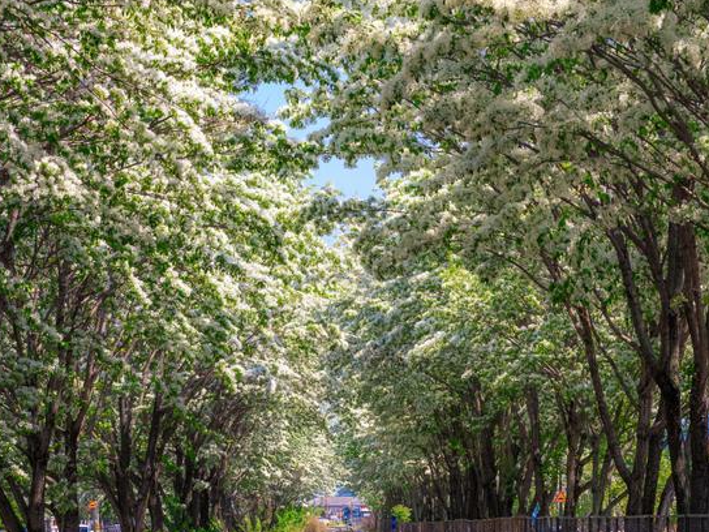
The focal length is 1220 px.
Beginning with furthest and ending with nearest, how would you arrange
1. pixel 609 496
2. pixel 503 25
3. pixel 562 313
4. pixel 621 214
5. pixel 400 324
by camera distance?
1. pixel 609 496
2. pixel 400 324
3. pixel 562 313
4. pixel 621 214
5. pixel 503 25

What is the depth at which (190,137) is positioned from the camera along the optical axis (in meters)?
13.6

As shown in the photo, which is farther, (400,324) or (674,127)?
(400,324)

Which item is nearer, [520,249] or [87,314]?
[520,249]

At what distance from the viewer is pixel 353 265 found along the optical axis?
102 ft

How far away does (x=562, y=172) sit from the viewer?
15.1 m

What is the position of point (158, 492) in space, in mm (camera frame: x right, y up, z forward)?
(-7169, -8265, 44543)

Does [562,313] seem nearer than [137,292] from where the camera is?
No

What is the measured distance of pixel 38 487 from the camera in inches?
958

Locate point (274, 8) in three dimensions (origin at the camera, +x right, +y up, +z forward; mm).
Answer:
(-876, 2809, 13398)

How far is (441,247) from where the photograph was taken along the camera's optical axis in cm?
1838

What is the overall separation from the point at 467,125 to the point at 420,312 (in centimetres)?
1406

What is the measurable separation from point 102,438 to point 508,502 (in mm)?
16306

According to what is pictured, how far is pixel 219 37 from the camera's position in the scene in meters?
12.9

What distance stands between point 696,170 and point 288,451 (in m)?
49.6

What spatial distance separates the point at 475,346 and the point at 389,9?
1462cm

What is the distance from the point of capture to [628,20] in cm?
1127

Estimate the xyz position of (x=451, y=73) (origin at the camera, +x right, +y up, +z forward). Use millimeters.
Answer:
(1024, 2029, 12963)

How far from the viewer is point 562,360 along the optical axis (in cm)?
2818

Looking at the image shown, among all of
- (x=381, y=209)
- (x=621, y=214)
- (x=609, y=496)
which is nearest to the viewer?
(x=621, y=214)

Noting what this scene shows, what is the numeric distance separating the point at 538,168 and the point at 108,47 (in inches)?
209

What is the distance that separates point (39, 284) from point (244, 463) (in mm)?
36968

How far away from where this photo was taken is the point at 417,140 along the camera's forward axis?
17.6 meters
